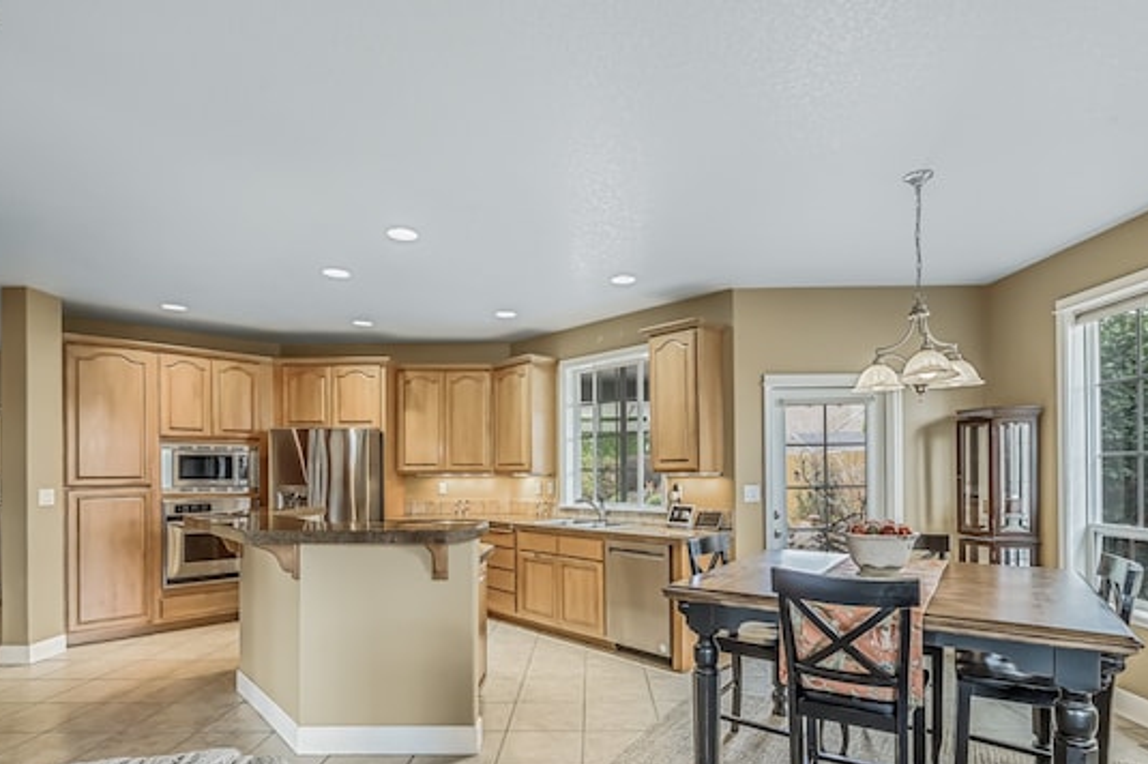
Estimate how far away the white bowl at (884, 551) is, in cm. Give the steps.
Edge pixels: (846, 542), (914, 542)
Actual span: about 27.6 cm
Apparent span = 914 - 846 = 68 px
Focal length: about 650 px
Depth = focal length * actual span / apparent span = 650 * 27.6 / 68 = 263.8 cm
